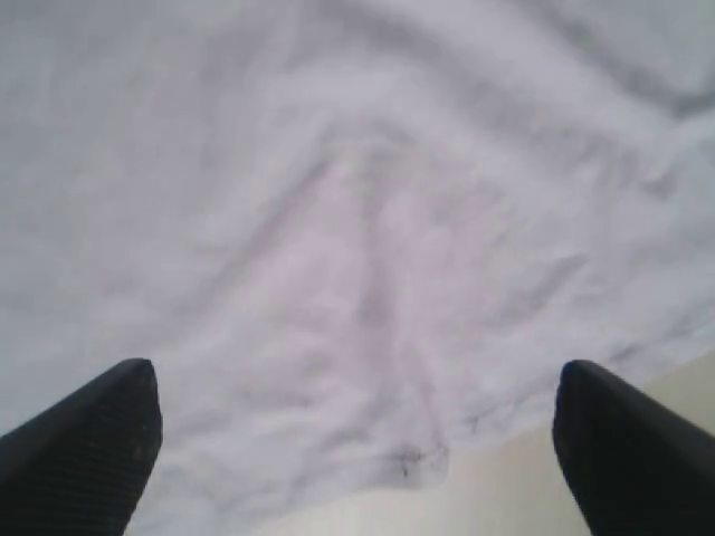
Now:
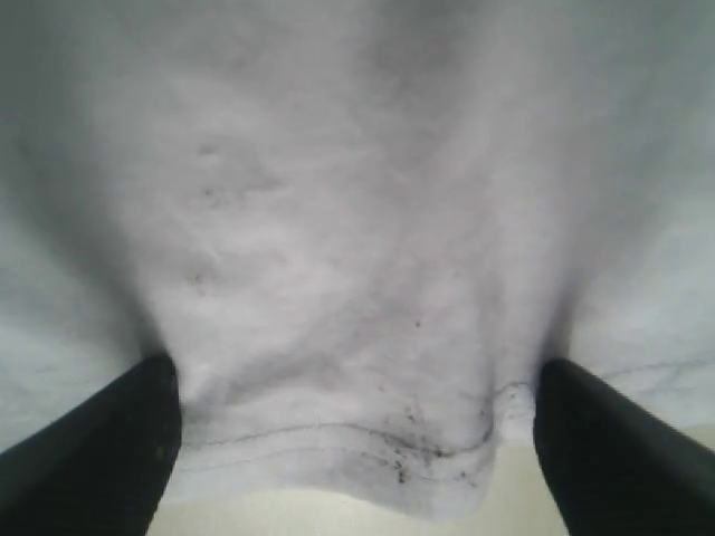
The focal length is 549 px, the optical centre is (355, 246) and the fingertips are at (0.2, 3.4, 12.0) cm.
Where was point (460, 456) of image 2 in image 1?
[429, 455]
